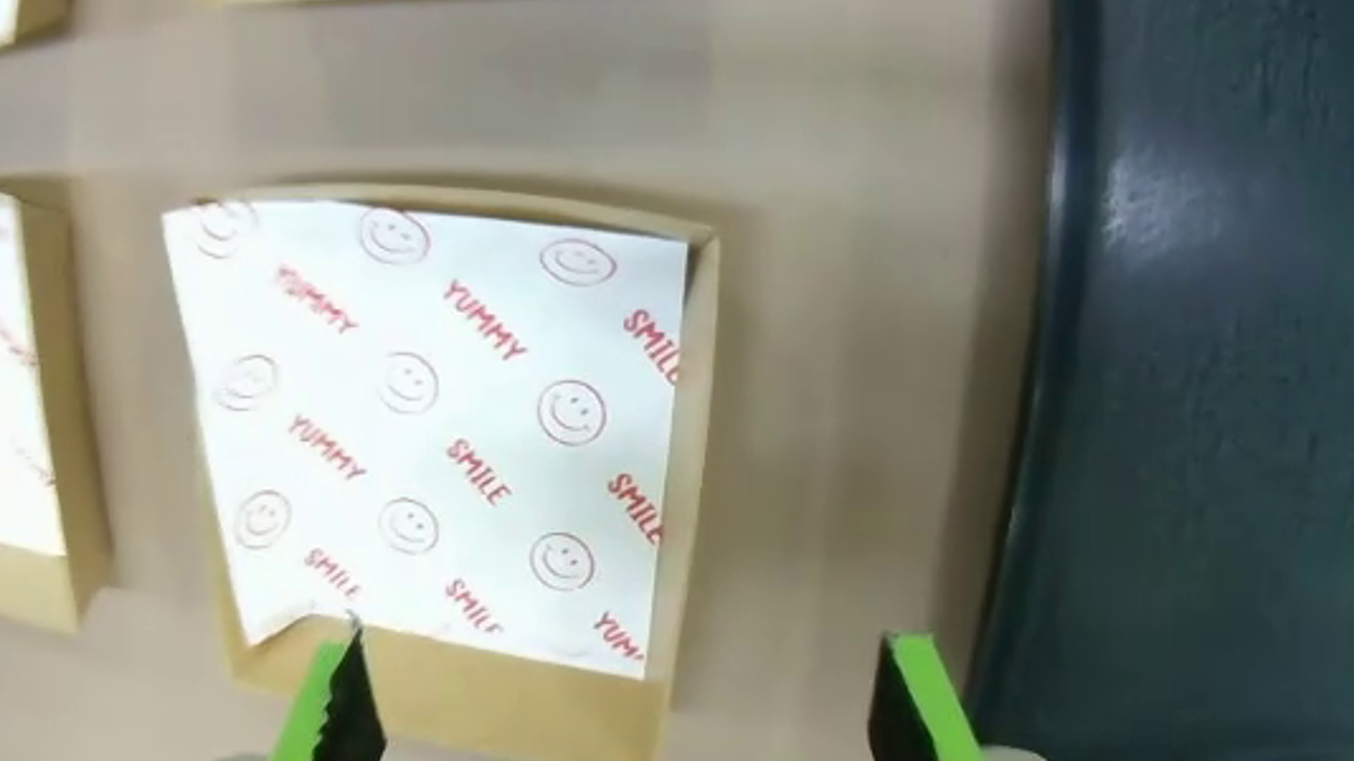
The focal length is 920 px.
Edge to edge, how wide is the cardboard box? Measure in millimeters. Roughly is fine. 131
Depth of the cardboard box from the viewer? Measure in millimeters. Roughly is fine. 240
